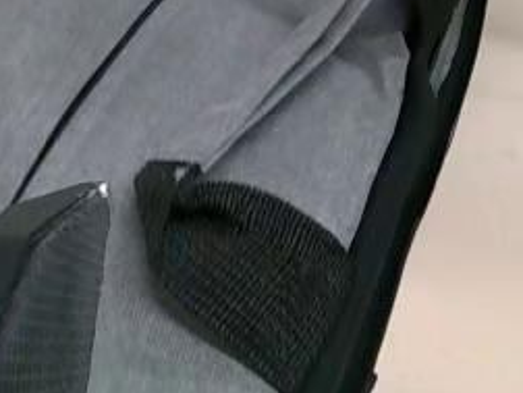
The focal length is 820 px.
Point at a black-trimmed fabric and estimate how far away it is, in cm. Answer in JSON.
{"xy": [258, 275], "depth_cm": 20.8}
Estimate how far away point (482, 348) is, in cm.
23.6
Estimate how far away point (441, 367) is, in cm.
23.2
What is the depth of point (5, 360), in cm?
6.7
